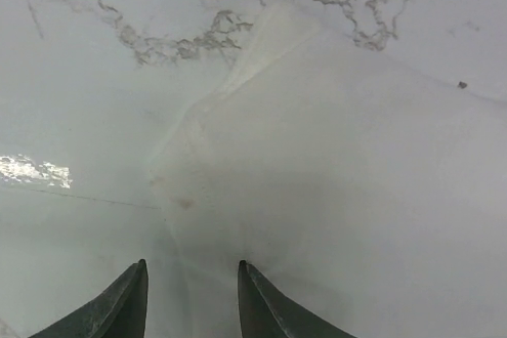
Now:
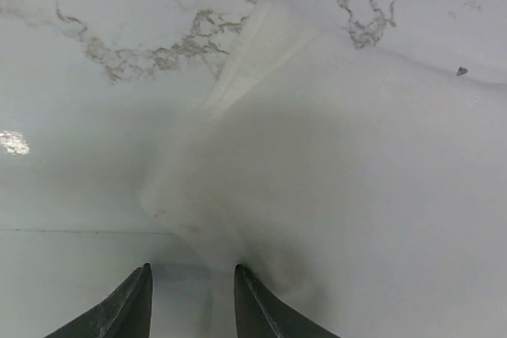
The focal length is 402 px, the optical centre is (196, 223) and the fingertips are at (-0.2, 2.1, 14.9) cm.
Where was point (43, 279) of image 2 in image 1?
[60, 243]
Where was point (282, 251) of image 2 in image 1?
[283, 240]
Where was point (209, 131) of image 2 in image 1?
[219, 113]
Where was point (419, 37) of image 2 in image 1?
[420, 50]
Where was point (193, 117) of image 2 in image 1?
[206, 100]
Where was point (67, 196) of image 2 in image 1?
[88, 164]
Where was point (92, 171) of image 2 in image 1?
[113, 143]
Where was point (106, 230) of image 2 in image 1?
[120, 201]
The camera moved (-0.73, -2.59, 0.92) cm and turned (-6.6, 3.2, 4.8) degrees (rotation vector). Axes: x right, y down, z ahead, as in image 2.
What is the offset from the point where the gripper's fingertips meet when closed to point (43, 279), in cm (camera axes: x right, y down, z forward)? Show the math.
In image 1: (60, 243)
Lens distortion: small
Corrected for the turn = (60, 243) rotated by (6.6, -3.2, -4.8) degrees = (35, 209)
Disparity in y = 209 - 279 = -70 px
Pixels from centre = 209 - 223 = -14 px
Depth = (focal length * move down - pixels from centre * move ahead) / disparity = (402 * (-2.59) - (-14) * 0.92) / (-70) = (-1041.18 - (-12.88)) / (-70) = -1028.3 / (-70) = 14.7 cm
Right of the camera = (x - centre x) * depth / focal length = (43 - 196) * 14.7 / 402 = -5.6 cm
Down from the camera = (y - centre y) * depth / focal length = (279 - 223) * 14.7 / 402 = 2.0 cm
Offset = (right, down, depth) - fingertips = (-5.6, 2.0, 14.7) - (-0.2, 2.1, 14.9) = (-5.4, -0.1, -0.2) cm
Is that point where the fingertips would close? no
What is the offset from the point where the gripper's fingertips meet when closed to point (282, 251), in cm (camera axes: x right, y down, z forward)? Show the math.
In image 1: (283, 240)
Lens distortion: small
Corrected for the turn = (283, 240) rotated by (6.6, -3.2, -4.8) degrees = (259, 187)
Disparity in y = 187 - 251 = -64 px
Pixels from centre = 187 - 223 = -36 px
Depth = (focal length * move down - pixels from centre * move ahead) / disparity = (402 * (-2.59) - (-36) * 0.92) / (-64) = (-1041.18 - (-33.12)) / (-64) = -1008.06 / (-64) = 15.8 cm
Right of the camera = (x - centre x) * depth / focal length = (282 - 196) * 15.8 / 402 = 3.4 cm
Down from the camera = (y - centre y) * depth / focal length = (251 - 223) * 15.8 / 402 = 1.1 cm
Offset = (right, down, depth) - fingertips = (3.4, 1.1, 15.8) - (-0.2, 2.1, 14.9) = (3.6, -1.0, 0.9) cm
Is that point where the fingertips would close? maybe
